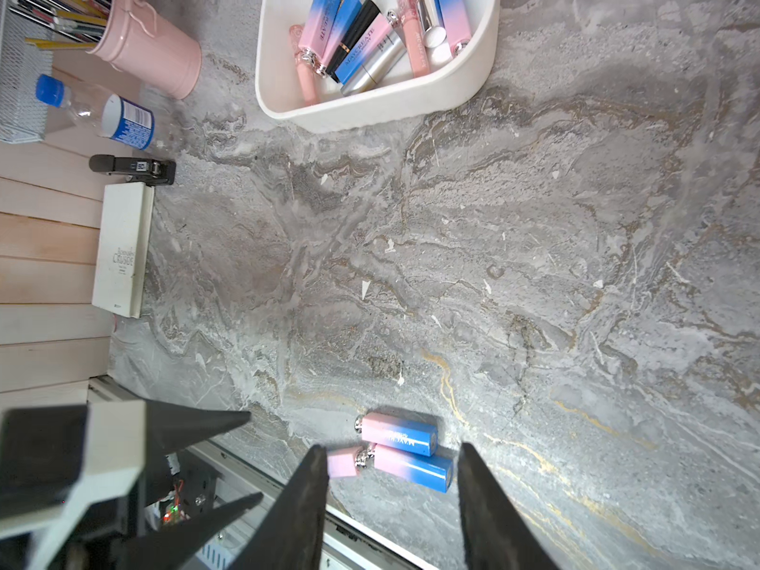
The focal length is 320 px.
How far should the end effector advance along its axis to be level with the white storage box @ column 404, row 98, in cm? I'd say 24.2 cm.
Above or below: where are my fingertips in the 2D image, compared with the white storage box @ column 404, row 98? In the 2D image, the fingertips are below the white storage box @ column 404, row 98.
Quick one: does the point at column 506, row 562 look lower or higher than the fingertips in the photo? In the photo, the point at column 506, row 562 appears lower than the fingertips.
